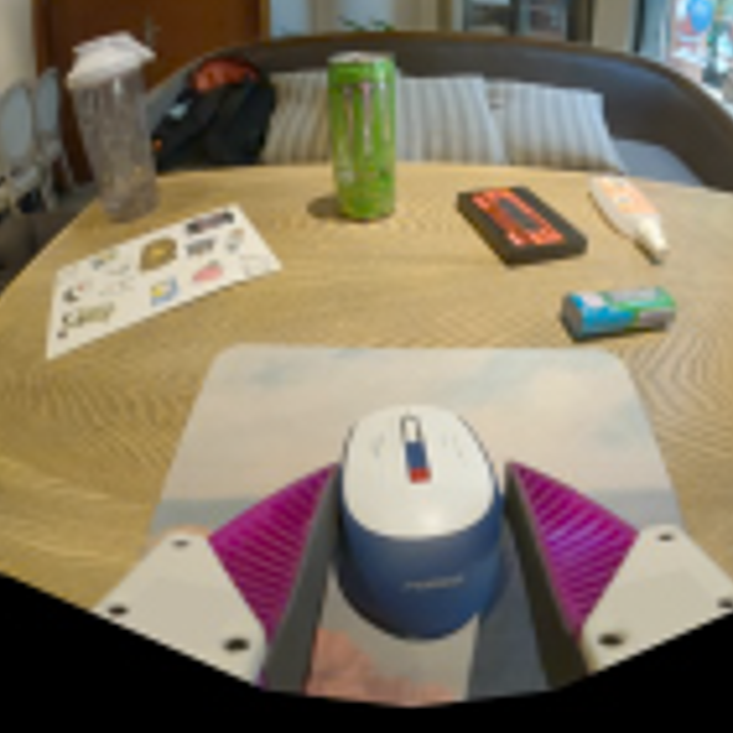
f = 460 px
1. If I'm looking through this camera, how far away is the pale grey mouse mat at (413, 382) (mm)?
Roughly 265mm.
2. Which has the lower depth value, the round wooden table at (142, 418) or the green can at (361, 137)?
The round wooden table.
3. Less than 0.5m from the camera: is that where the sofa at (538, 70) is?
No.
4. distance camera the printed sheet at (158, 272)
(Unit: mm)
Roughly 371mm.
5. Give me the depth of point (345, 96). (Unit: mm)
Roughly 331mm.
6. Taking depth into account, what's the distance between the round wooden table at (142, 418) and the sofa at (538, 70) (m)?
Roughly 1.414m.
